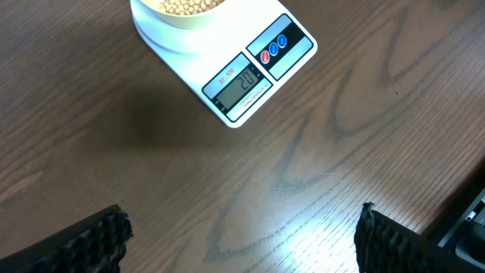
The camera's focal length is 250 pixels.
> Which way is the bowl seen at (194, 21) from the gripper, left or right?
left
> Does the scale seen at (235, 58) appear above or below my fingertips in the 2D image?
above
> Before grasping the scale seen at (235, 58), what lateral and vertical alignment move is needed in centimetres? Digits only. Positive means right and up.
[-1.1, +2.8]
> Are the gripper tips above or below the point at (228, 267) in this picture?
above
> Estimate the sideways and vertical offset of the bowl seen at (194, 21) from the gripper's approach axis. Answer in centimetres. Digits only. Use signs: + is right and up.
[-5.0, +6.8]
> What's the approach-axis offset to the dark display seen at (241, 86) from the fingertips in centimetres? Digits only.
21.8
